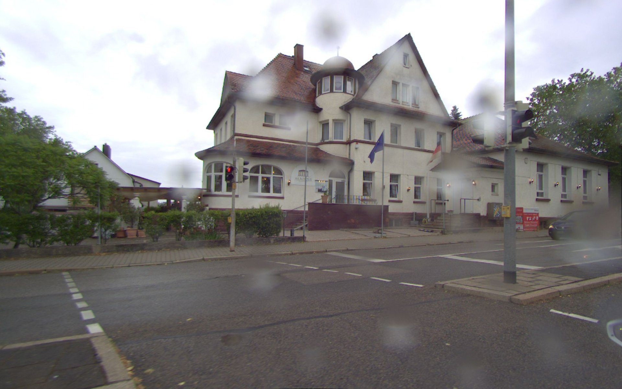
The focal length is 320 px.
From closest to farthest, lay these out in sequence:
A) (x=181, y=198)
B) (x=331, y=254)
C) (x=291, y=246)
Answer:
(x=331, y=254) → (x=291, y=246) → (x=181, y=198)

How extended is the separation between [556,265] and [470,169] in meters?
14.8

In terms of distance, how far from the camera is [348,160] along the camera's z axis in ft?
69.9

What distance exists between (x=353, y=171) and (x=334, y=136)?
9.24 feet

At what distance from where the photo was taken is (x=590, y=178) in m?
25.5

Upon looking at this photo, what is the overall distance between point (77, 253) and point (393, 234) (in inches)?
517

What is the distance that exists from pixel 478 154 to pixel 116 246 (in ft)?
70.4

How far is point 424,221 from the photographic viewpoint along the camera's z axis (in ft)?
69.6

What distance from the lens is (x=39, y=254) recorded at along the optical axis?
32.2 feet

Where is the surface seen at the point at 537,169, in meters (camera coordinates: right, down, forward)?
(16.23, -1.91, 23.13)

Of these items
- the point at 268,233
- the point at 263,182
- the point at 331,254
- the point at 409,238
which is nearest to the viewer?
the point at 331,254

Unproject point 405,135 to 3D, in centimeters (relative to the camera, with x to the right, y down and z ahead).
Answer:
(674, -434, 2344)

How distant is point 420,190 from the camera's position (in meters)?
24.3

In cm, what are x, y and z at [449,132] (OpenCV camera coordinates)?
(1093, -496, 2561)

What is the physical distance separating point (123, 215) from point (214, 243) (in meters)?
6.56

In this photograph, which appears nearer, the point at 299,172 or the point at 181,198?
the point at 181,198

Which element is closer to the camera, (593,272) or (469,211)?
(593,272)

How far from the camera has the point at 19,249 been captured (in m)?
10.1

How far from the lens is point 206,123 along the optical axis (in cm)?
2760

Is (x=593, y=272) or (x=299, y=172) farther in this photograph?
(x=299, y=172)

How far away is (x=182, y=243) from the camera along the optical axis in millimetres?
12104

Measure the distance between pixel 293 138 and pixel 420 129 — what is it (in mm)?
10041

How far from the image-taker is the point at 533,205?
2087 centimetres
